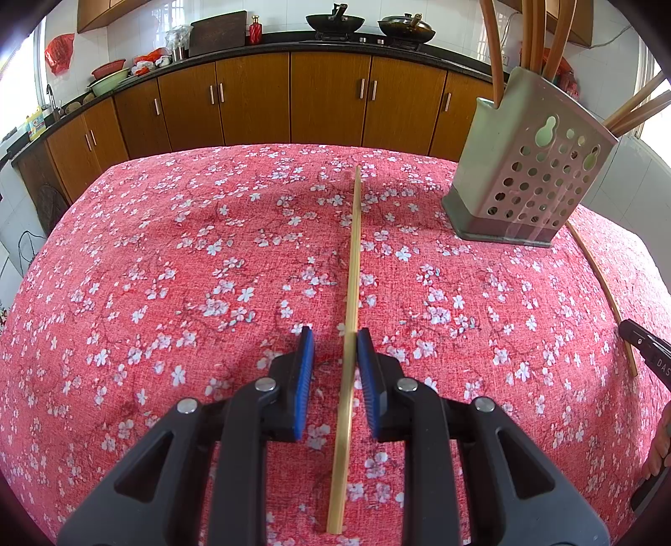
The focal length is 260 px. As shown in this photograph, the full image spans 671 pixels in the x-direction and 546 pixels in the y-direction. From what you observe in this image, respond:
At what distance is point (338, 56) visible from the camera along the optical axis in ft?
2.925

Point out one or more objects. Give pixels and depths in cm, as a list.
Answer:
- perforated utensil holder (524, 181): 14.7 cm
- pale chopstick (351, 269): 15.7 cm
- red floral tablecloth (167, 252): 16.3 cm

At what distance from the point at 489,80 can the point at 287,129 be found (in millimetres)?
1138

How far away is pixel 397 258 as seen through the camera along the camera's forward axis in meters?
0.173

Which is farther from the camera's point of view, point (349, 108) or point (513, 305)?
point (349, 108)

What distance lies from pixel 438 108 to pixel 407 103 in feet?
0.572

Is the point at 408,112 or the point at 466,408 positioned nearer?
the point at 466,408

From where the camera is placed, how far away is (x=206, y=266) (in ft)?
0.516

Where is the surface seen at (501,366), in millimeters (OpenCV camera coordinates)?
(101, 56, 124)

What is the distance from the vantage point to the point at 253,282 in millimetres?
152

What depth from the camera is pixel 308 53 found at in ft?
2.874

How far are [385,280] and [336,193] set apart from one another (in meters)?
0.097

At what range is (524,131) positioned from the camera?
0.114 meters

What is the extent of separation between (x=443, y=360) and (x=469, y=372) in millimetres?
18

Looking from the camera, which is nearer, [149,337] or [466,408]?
[466,408]

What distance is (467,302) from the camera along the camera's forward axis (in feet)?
0.501

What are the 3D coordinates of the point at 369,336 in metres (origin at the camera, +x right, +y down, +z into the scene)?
(0.016, 0.027, 0.111)

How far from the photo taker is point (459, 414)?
6.8cm
